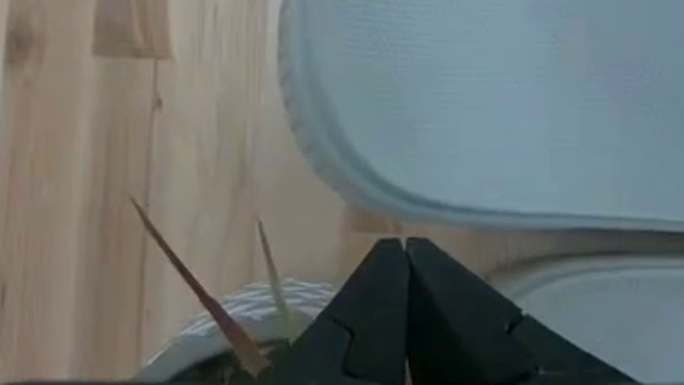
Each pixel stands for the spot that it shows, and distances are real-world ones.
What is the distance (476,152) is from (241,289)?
0.652 feet

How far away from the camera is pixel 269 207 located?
30.4cm

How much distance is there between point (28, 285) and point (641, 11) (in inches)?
11.37

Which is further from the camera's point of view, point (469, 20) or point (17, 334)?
point (17, 334)

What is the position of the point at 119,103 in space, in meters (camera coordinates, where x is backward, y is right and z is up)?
(-0.300, -0.114, 0.046)

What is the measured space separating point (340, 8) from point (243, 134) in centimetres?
19.3

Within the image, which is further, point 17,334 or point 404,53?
point 17,334

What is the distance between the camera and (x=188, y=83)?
30.3 centimetres

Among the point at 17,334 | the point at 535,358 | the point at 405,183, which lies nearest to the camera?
the point at 535,358

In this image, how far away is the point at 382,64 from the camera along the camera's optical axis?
0.12 metres

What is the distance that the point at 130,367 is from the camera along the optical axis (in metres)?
0.30

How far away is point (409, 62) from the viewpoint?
12.2 centimetres

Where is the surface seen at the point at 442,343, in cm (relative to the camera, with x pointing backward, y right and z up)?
(-7.8, 1.3, -1.9)

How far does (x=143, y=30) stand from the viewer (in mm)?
302

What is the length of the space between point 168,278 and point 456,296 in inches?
9.55

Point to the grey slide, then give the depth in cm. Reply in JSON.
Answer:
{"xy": [584, 64], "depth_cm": 13.3}

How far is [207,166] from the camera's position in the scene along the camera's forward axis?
30.2 cm

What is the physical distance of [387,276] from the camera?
0.287 ft
